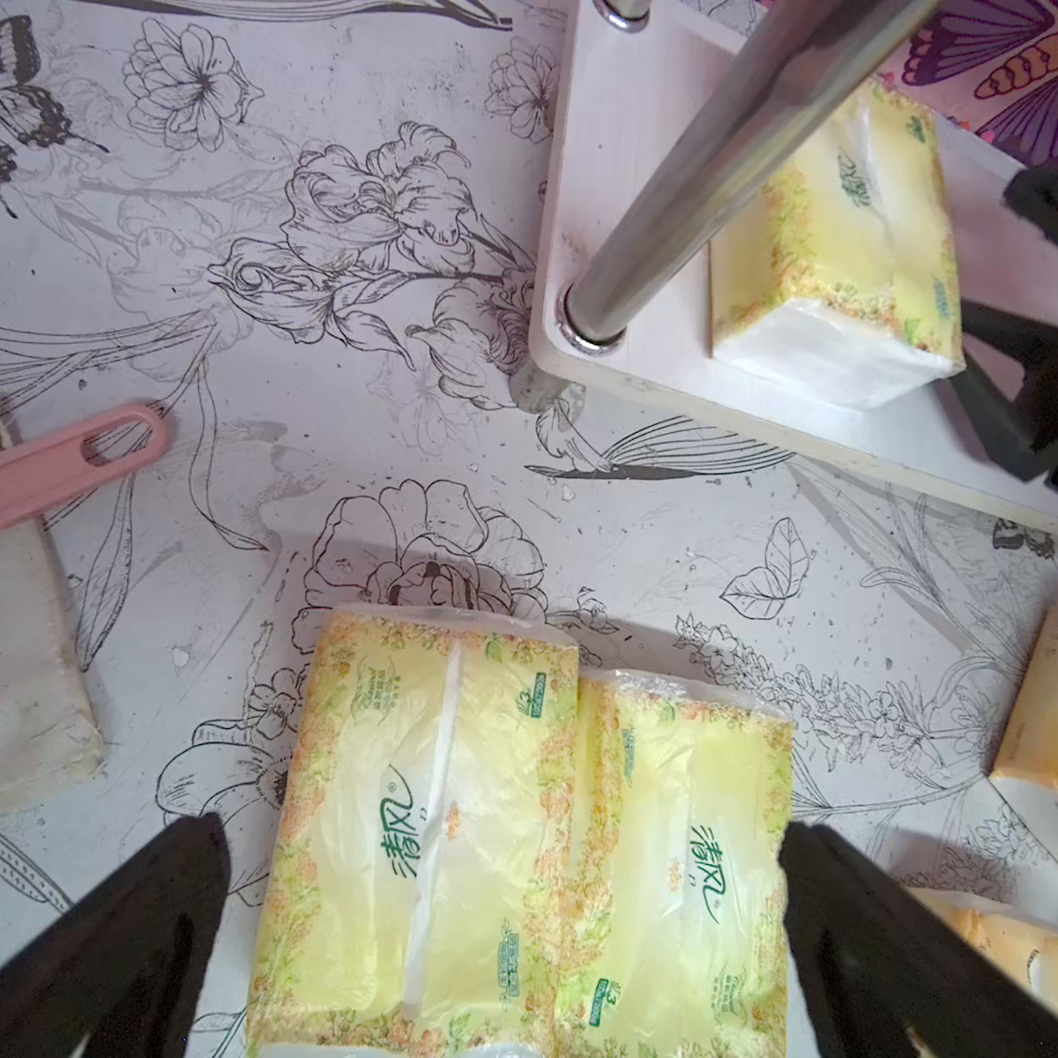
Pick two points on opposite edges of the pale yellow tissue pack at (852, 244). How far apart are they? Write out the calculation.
True span ≈ 9.9 cm
Endpoints: (710, 257), (952, 236)
Span in pixels = √((952 - 710)² + (257 - 236)²) = 243 px
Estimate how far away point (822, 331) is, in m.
0.218
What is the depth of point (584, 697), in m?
0.206
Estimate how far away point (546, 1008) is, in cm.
18.7
